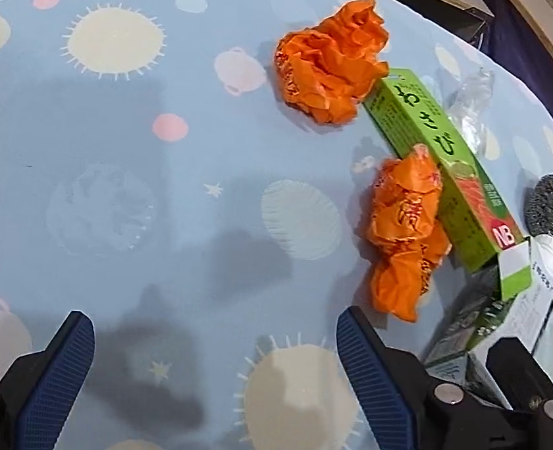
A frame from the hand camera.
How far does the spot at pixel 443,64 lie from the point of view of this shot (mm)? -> Roughly 336 mm from the viewpoint.
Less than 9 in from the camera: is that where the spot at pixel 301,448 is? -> Yes
